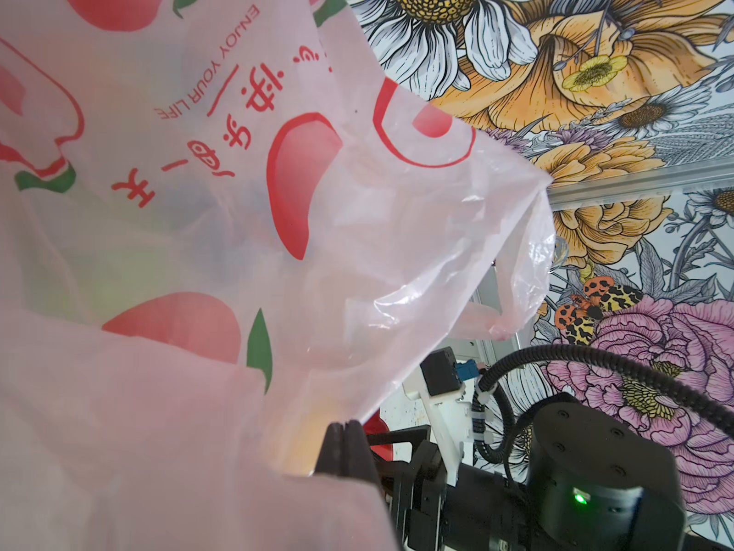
sensor-to-point 602,132 distance: 0.539 metres
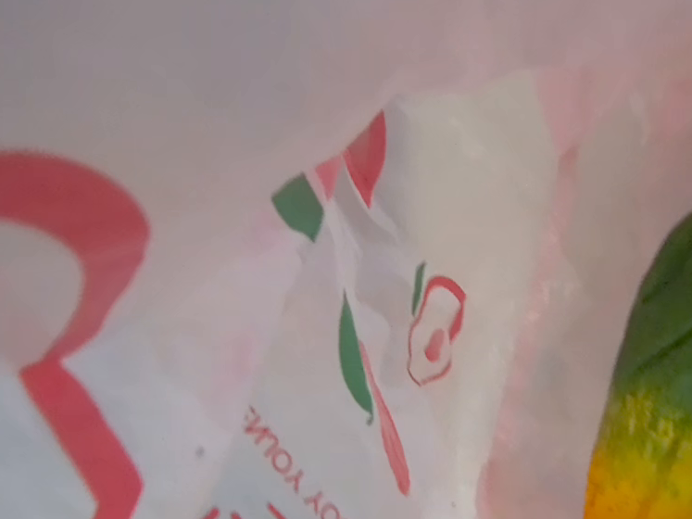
sensor-to-point 669,481 distance: 0.187 metres
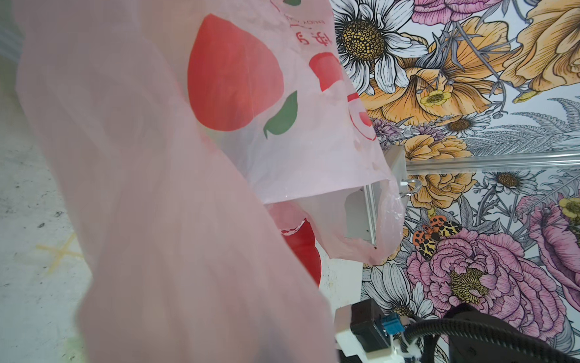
sensor-to-point 377,95 distance: 0.592 metres
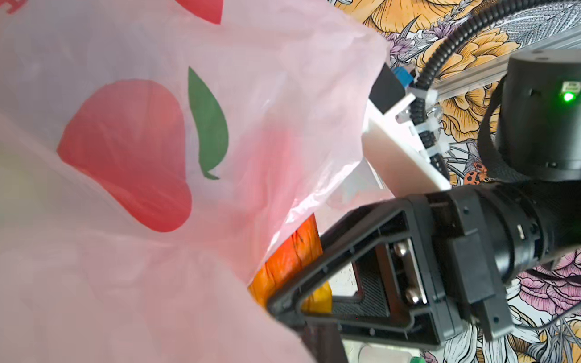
sensor-to-point 493,292 distance: 0.125 metres
